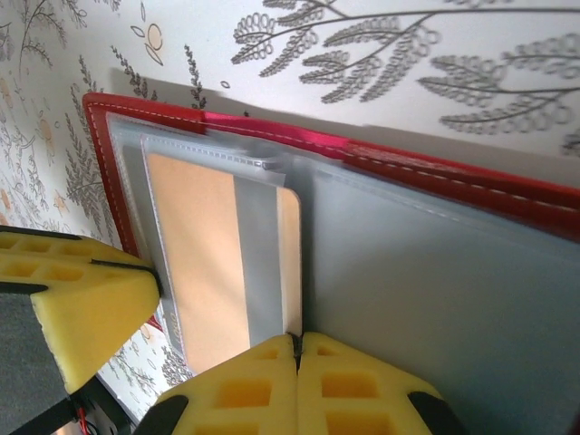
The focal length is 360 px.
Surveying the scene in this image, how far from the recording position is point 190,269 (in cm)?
11.3

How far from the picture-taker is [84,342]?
0.108 m

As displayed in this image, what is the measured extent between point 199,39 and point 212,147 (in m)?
0.032

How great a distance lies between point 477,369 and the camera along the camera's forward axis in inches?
2.58

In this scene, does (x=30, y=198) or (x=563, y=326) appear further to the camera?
(x=30, y=198)

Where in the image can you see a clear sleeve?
(132, 199)

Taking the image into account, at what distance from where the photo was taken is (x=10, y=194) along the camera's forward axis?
29.1 centimetres

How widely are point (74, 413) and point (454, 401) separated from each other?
35.1 centimetres

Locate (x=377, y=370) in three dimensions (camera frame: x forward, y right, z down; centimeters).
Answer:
(7.2, 1.7, 3.1)

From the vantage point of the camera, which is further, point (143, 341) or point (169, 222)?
point (143, 341)

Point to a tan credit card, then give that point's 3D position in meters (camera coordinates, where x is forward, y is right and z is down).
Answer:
(195, 264), at (0.110, -0.030, 0.015)

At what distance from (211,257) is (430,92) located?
7.1cm

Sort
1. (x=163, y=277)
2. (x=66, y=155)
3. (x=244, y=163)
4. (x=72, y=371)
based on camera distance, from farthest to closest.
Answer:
1. (x=66, y=155)
2. (x=163, y=277)
3. (x=72, y=371)
4. (x=244, y=163)

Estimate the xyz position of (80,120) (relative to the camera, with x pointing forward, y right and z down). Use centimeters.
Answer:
(15.9, -9.6, -4.4)

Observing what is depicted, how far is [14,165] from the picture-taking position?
25.5 cm

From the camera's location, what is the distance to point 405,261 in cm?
6.8

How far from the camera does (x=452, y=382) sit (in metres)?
0.070

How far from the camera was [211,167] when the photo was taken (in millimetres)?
89

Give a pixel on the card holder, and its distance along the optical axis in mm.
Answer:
(435, 172), 62 mm

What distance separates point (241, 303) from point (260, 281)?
14 mm
